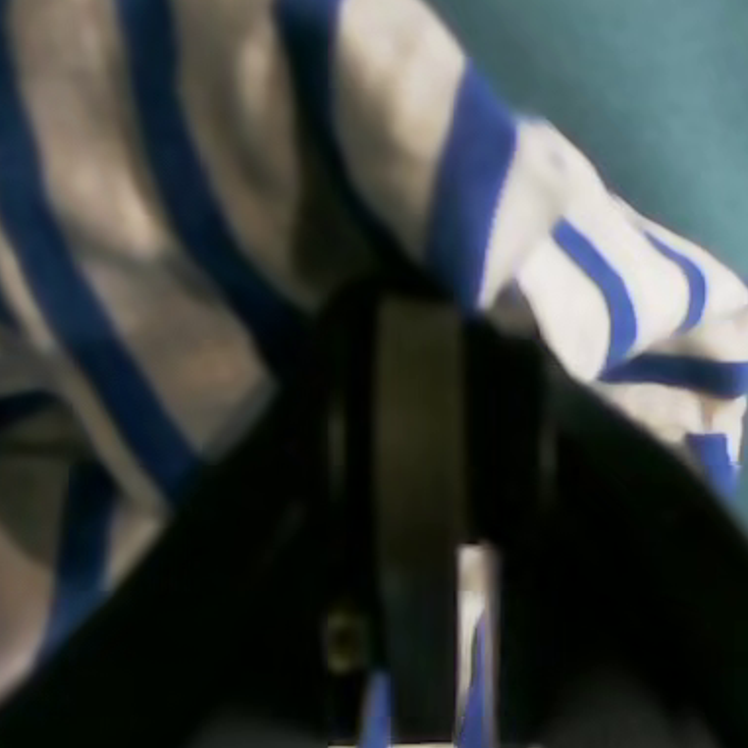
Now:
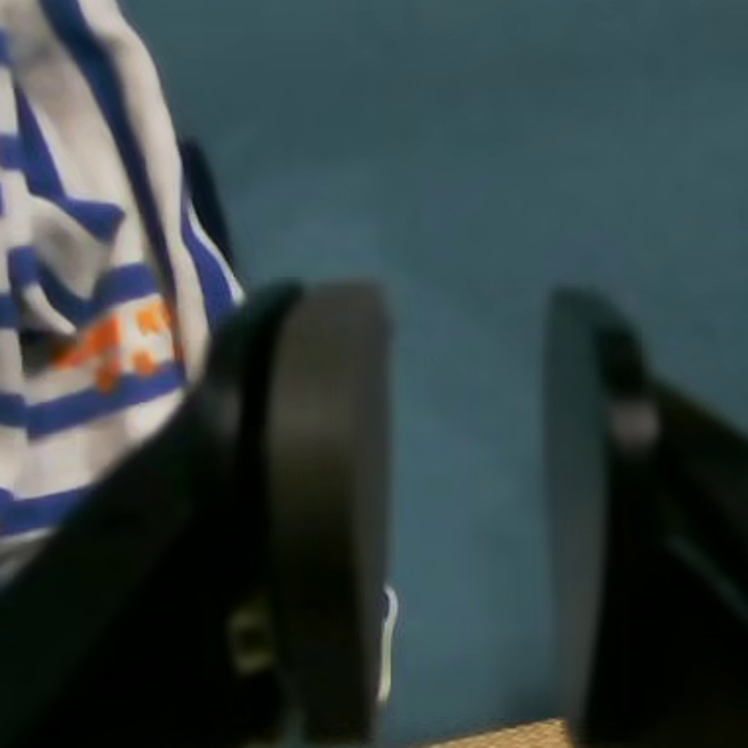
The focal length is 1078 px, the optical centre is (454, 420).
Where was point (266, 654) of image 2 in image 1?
on the gripper
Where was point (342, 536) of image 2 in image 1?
on the gripper
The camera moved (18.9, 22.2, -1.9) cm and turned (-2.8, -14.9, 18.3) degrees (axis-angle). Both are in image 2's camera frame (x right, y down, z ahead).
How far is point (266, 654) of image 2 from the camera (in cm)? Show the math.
In image 1: it moves with the camera, so can't triangulate
Estimated depth: about 9.2 cm
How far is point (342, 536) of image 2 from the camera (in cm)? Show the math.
In image 1: it moves with the camera, so can't triangulate
Estimated depth: about 8.7 cm
